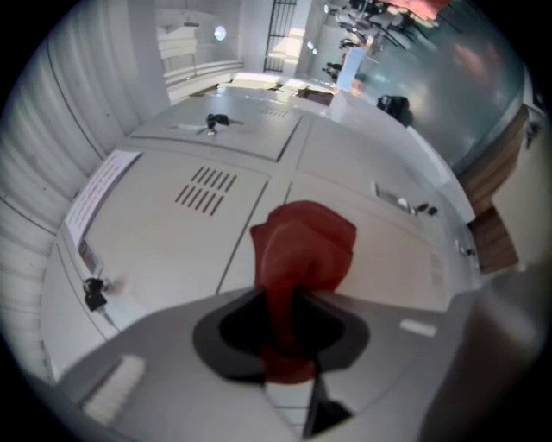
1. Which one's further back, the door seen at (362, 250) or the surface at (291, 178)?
The surface at (291, 178)
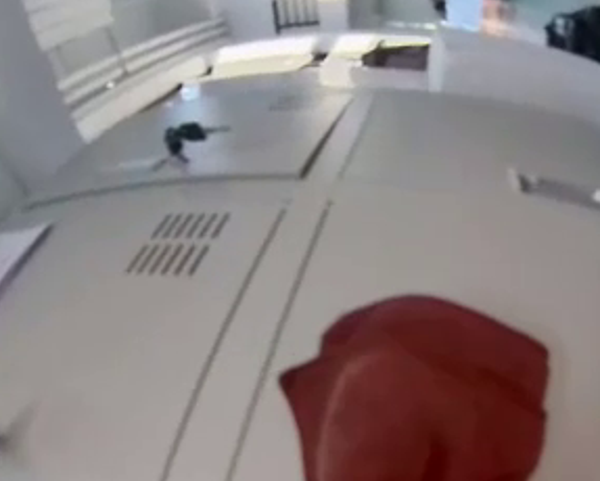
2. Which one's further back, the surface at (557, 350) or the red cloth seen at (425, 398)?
The surface at (557, 350)
